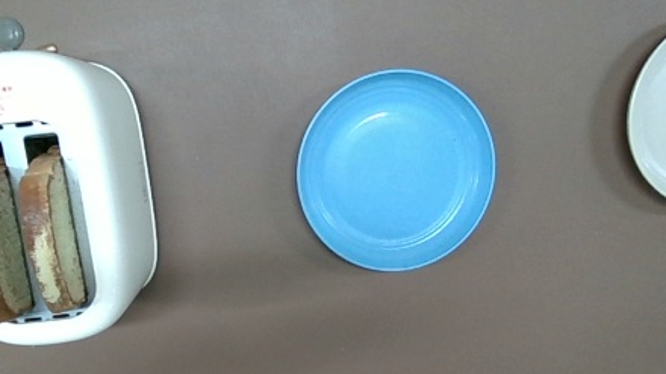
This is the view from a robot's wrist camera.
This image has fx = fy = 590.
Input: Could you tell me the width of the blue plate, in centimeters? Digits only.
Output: 19.7
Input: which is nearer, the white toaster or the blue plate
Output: white toaster
